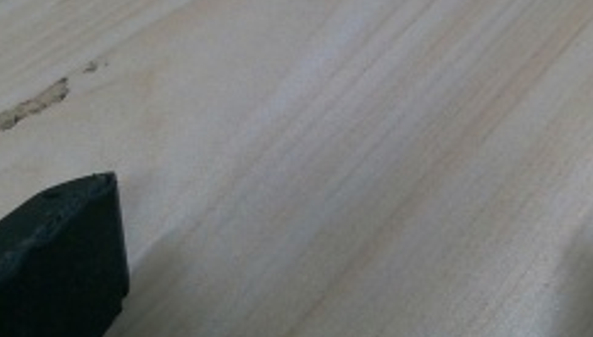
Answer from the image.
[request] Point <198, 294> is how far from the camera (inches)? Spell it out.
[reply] Four inches.
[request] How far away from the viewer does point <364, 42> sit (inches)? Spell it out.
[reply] Five inches.
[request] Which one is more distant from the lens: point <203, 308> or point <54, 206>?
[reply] Point <203, 308>.
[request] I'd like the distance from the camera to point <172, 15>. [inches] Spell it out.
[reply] Five inches.
